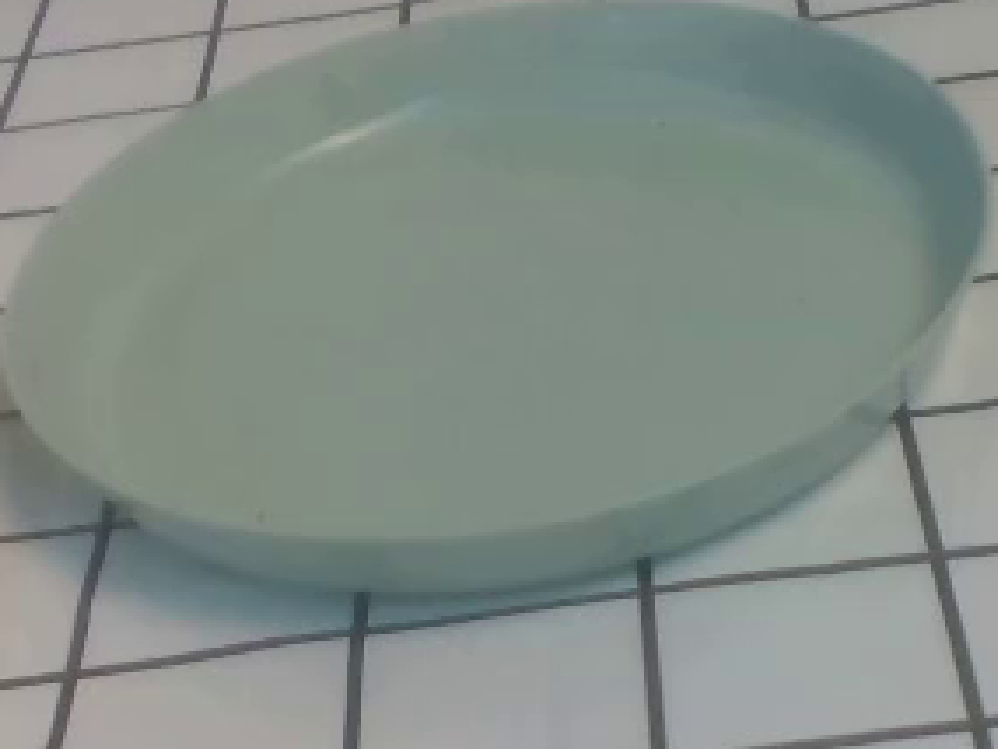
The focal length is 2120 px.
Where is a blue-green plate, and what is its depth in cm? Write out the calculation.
Pixel: (516, 295)
Edge pixels: (7, 381), (984, 218)
Span in the image = sqrt((984 - 7)**2 + (381 - 218)**2) = 991 px
Actual span ~ 18.3 cm
Distance = focal length * actual span / span in the image = 2120 * 18.3 / 991 = 39.1 cm
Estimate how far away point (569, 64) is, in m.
0.47
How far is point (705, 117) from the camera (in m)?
0.46
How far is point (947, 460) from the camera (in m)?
0.37
